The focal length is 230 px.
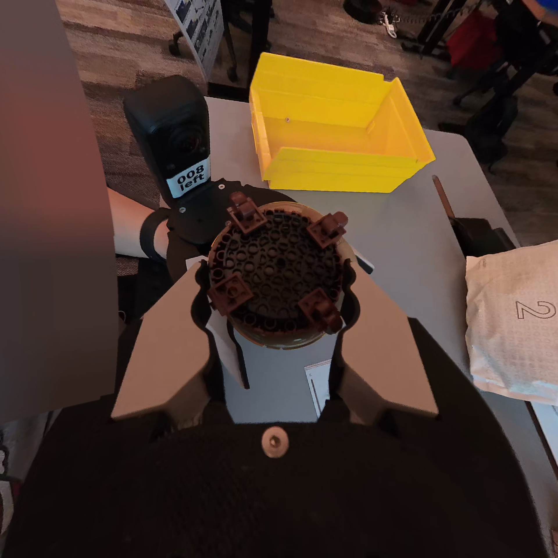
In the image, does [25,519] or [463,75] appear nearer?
[25,519]

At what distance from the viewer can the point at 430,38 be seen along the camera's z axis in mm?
2222

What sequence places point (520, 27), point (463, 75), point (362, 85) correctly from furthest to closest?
point (463, 75) → point (520, 27) → point (362, 85)

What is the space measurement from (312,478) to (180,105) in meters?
0.172

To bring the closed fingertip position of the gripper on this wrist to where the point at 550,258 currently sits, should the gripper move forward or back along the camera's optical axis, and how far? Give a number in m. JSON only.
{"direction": "forward", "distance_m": 0.209}

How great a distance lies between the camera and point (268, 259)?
135mm

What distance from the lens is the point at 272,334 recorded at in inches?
4.97

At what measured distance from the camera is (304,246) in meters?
0.139

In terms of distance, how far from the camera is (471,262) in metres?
0.457

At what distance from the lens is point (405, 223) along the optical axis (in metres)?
0.480

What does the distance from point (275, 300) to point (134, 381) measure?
0.077m

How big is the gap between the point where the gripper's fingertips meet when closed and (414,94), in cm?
271.8

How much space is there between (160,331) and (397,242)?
47.1cm

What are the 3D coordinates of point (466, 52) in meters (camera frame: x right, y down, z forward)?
(1.770, -2.137, 2.205)

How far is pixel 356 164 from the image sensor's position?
1.278 ft

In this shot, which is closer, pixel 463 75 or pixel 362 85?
pixel 362 85

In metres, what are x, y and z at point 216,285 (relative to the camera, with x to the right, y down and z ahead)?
(-0.033, 0.004, 0.125)

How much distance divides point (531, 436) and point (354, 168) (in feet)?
1.715

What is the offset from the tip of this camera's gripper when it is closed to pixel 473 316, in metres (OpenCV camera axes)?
(0.337, 0.078, 0.251)

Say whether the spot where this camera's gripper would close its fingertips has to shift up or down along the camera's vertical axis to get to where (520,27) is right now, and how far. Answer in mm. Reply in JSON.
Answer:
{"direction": "up", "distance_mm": 1522}

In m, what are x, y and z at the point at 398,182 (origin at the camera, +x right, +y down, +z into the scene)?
(0.233, -0.190, 0.459)

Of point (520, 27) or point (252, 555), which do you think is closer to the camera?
point (252, 555)

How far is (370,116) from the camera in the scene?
528mm

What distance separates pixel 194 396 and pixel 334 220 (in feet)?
0.362

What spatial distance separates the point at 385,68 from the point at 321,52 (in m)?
0.601

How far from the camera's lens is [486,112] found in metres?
1.759

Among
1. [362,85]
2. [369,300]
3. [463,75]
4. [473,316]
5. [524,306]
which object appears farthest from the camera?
[463,75]
